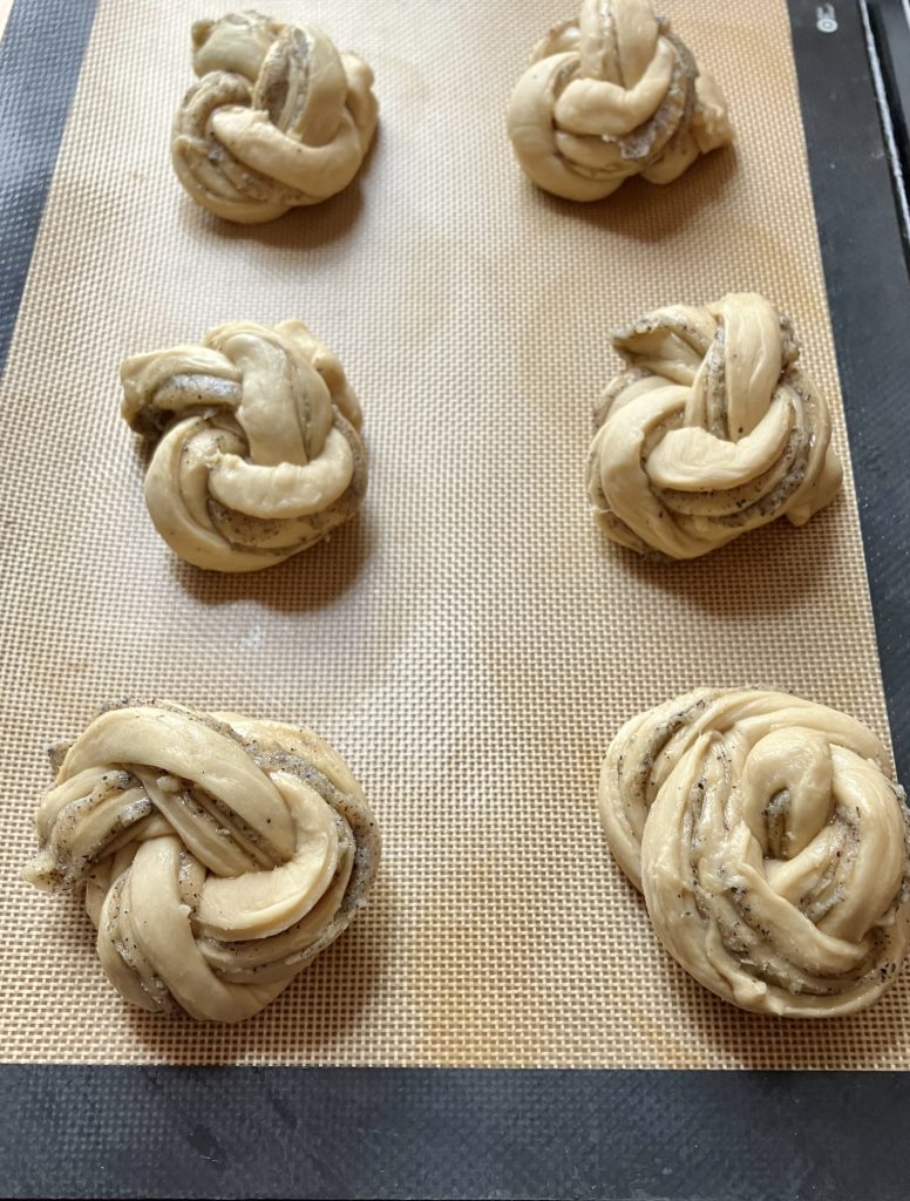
**Question:** Which is more close to camera, the unbaked bread roll seen at (205,853) or the spot at pixel (233,393)?
(a) the unbaked bread roll seen at (205,853)
(b) the spot at pixel (233,393)
**Answer:** a

**Question:** I'd like the distance from the camera to the spot at pixel (29,538).
(a) 304 millimeters
(b) 484 millimeters
(c) 1225 millimeters
(d) 770 millimeters
**Answer:** b

**Question:** the camera and the spot at pixel (722,436) more than 800 millimeters apart?
(a) No
(b) Yes
**Answer:** a

**Question:** From the camera, how far is the spot at pixel (568,333)?
(a) 768 millimeters
(b) 1590 millimeters
(c) 1105 millimeters
(d) 534 millimeters
**Answer:** d

**Question:** If you stretched a string from the spot at pixel (568,333) straight to the unbaked bread roll seen at (205,853), how long would it be?
(a) 49 millimeters
(b) 237 millimeters
(c) 108 millimeters
**Answer:** b

**Question:** Now find how far the spot at pixel (233,393) is from the spot at pixel (29,538).
(a) 237 millimeters
(b) 141 millimeters
(c) 84 millimeters
**Answer:** c

